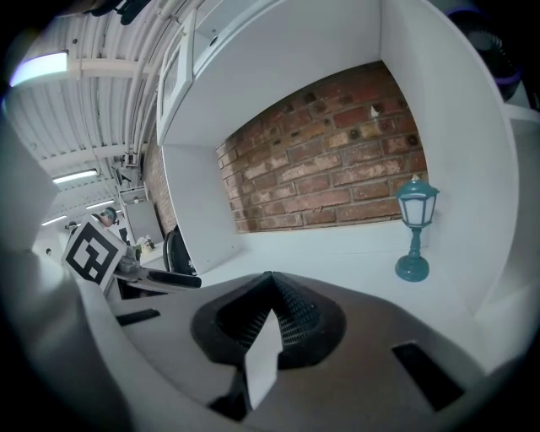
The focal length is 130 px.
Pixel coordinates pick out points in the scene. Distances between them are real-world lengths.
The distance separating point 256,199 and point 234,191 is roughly 0.156 metres.
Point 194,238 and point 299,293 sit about 0.483 metres from each other.
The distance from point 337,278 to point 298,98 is 0.585 metres.
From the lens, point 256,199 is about 0.590 metres away.
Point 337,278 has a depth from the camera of 0.262 metres.
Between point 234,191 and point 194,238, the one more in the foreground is point 194,238.
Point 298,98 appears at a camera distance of 0.373 metres.
